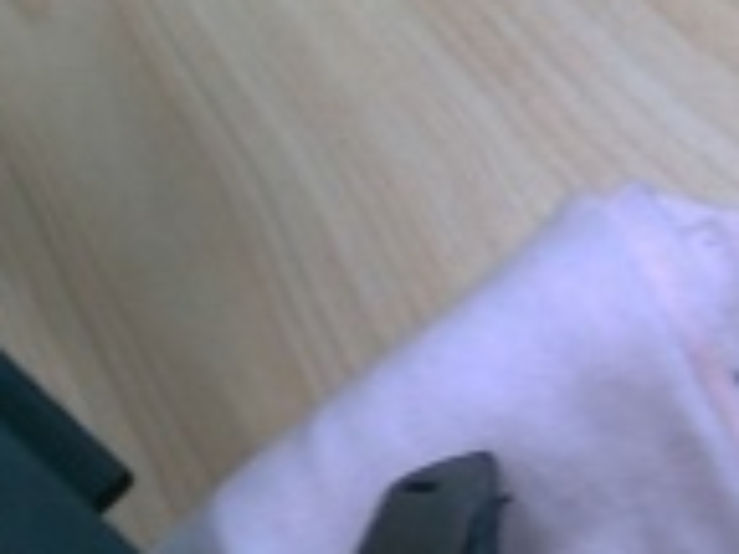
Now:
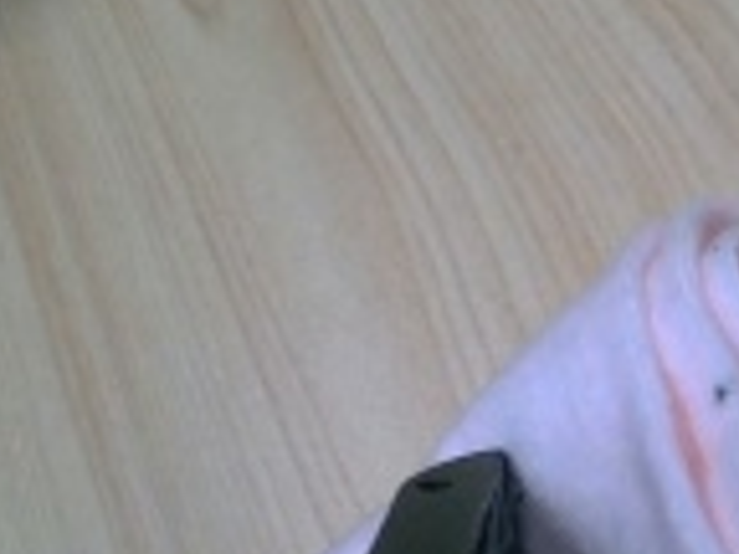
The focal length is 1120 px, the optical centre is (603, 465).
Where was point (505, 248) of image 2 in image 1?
[332, 218]
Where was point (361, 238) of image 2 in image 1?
[190, 201]
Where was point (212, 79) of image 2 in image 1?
[36, 63]
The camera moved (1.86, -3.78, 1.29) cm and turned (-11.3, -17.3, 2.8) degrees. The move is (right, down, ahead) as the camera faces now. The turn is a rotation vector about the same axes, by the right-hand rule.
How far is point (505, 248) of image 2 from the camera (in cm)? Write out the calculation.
In image 1: (332, 218)
Lens distortion: small
Without the rotation = (332, 218) rotated by (11.3, 17.3, -2.8) degrees = (652, -12)
Disparity in y = -12 - 248 = -260 px
Pixels from centre = -12 - 465 = -477 px
Depth = (focal length * move down - pixels from centre * move ahead) / disparity = (1120 * (-3.78) - (-477) * 1.29) / (-260) = (-4233.6 - (-615.33)) / (-260) = -3618.27 / (-260) = 13.9 cm
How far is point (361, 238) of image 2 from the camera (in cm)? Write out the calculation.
In image 1: (190, 201)
Lens distortion: small
Without the rotation = (190, 201) rotated by (11.3, 17.3, -2.8) degrees = (514, -9)
Disparity in y = -9 - 238 = -247 px
Pixels from centre = -9 - 465 = -474 px
Depth = (focal length * move down - pixels from centre * move ahead) / disparity = (1120 * (-3.78) - (-474) * 1.29) / (-247) = (-4233.6 - (-611.46)) / (-247) = -3622.14 / (-247) = 14.7 cm
